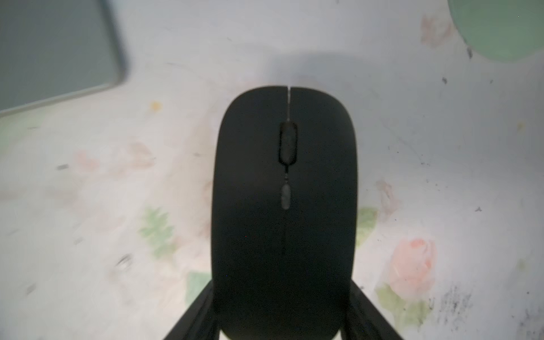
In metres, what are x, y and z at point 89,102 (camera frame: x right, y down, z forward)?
(-0.125, -0.046, 0.128)

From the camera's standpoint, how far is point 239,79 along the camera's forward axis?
0.137 metres

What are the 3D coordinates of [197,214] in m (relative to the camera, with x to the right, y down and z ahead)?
(-0.055, 0.026, 0.136)

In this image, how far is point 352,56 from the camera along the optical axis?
0.479 feet

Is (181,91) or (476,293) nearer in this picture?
(181,91)

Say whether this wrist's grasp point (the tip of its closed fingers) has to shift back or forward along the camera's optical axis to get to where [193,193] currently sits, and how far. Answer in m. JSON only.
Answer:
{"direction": "forward", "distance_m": 0.041}

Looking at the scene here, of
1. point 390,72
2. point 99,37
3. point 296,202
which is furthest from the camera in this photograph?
point 390,72

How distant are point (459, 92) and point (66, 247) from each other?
31.2 centimetres

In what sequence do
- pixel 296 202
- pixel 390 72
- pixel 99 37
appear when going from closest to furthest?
pixel 296 202
pixel 99 37
pixel 390 72

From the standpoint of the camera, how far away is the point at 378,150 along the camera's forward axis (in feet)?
0.489

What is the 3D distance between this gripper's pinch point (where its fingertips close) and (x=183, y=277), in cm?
7.9

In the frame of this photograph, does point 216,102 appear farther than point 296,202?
Yes

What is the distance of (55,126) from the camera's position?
127 millimetres

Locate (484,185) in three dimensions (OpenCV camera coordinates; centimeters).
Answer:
(17.4, 0.7, 15.8)

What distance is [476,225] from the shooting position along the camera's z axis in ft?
0.516

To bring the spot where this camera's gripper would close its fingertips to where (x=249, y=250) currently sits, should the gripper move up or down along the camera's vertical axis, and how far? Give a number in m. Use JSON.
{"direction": "up", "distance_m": 0.026}

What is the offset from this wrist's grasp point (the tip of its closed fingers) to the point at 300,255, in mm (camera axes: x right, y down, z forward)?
(9, -24, -26)

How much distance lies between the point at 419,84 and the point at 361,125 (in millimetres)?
57

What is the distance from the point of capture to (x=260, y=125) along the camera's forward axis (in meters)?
0.071

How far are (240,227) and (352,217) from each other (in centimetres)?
4.1

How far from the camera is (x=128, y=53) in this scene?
12.9 cm

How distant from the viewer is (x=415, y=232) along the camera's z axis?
0.153m

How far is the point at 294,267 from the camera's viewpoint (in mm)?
69

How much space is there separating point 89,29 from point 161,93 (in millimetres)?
52

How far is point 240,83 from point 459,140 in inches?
7.04

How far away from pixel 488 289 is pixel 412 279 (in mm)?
70

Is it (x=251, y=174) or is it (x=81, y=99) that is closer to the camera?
(x=251, y=174)
